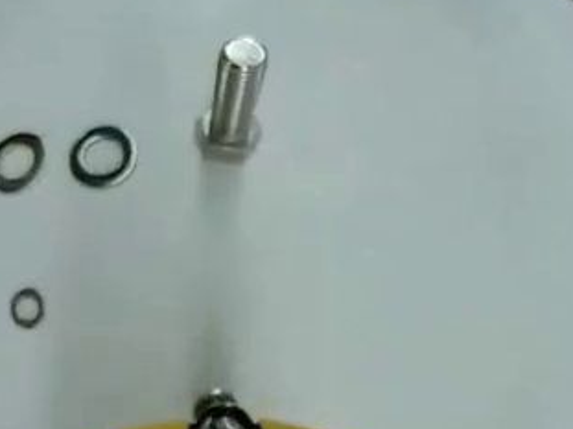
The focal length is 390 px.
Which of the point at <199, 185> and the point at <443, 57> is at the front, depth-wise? point at <199, 185>
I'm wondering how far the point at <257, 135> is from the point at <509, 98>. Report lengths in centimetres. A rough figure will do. 23
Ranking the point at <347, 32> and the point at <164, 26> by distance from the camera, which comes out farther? point at <347, 32>
